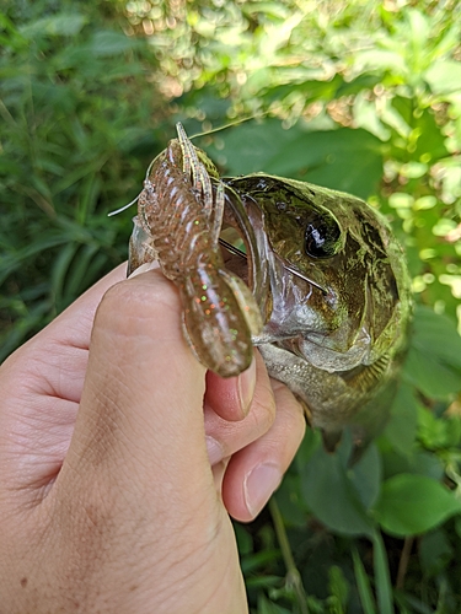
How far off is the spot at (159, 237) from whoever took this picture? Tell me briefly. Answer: 21.1 centimeters, roughly.
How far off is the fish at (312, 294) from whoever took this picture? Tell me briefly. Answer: 23.5 centimeters, roughly.
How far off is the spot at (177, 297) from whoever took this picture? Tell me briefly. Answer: 20.9 centimeters, roughly.
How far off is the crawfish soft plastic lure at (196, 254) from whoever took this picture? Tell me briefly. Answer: 20.2 centimeters, roughly.
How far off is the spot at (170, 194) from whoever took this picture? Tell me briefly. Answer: 21.3 centimeters, roughly.
